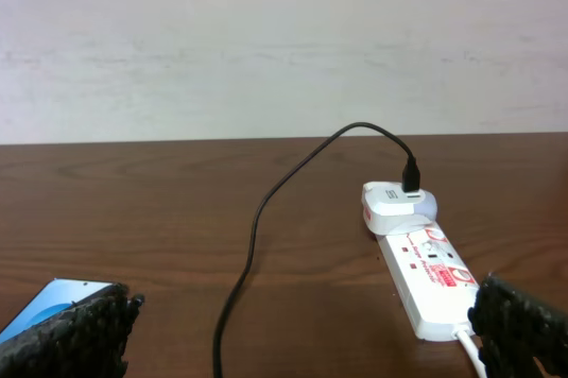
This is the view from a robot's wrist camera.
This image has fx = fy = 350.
> The phone within 700 mm of the fingers' ends? Yes or no?
Yes
